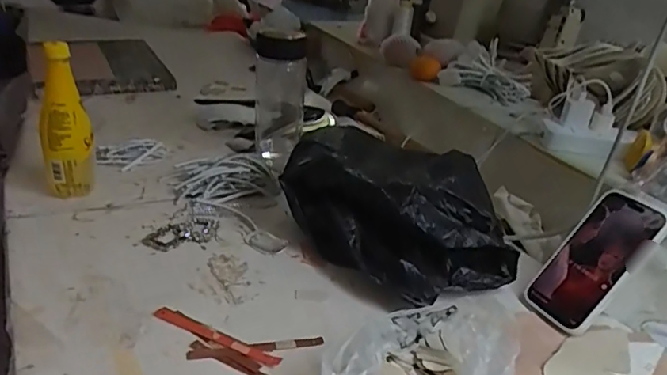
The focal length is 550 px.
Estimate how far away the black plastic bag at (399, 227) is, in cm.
72.0
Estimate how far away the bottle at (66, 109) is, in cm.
71.1
